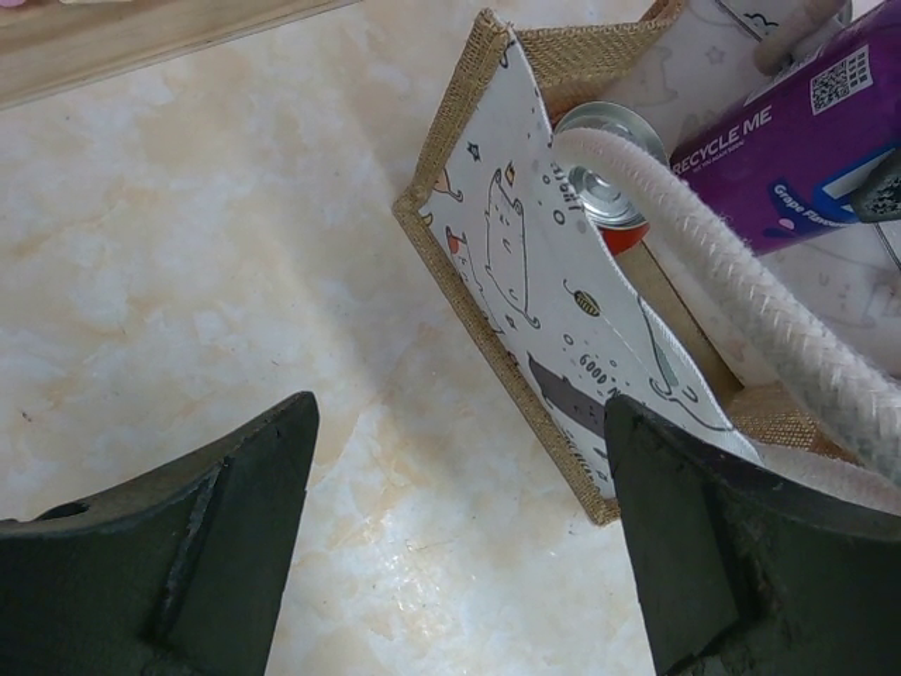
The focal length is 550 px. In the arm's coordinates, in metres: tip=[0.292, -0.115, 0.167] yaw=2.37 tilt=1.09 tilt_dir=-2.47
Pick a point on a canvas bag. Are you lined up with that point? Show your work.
Canvas bag: pixel (570, 62)
Going straight down, the gripper lands at: (401, 432)
Error right in the picture ≈ 0.043 m
Error up in the picture ≈ 0.125 m
Picture right, in the arm's axes = (cos(yaw), sin(yaw)) = (cos(2.37), sin(2.37)) = (-0.717, 0.697)
Picture up, in the arm's axes = (-sin(yaw), cos(yaw)) = (-0.697, -0.717)
Move = error right × picture right + error up × picture up = 0.043 × (-0.717, 0.697) + 0.125 × (-0.697, -0.717) = (-0.118, -0.060) m
Target = tip + move = (0.292, -0.115) + (-0.118, -0.060) = (0.174, -0.175) m
Length of the move = √((-0.118)² + (-0.060)²) = 0.132 m
Lined up (within 0.02 m)? 0.132 ≥ 0.02, so no
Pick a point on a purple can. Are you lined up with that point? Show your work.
Purple can: pixel (780, 165)
Going straight down, the gripper lands at: (401, 432)
Error right in the picture ≈ 0.117 m
Error up in the picture ≈ 0.087 m
Picture right, in the arm's axes = (cos(yaw), sin(yaw)) = (cos(2.37), sin(2.37)) = (-0.717, 0.697)
Picture up, in the arm's axes = (-sin(yaw), cos(yaw)) = (-0.697, -0.717)
Move = error right × picture right + error up × picture up = 0.117 × (-0.717, 0.697) + 0.087 × (-0.697, -0.717) = (-0.145, 0.019) m
Target = tip + move = (0.292, -0.115) + (-0.145, 0.019) = (0.147, -0.096) m
Length of the move = √((-0.145)² + 0.019²) = 0.146 m
Lined up (within 0.02 m)? 0.146 ≥ 0.02, so no
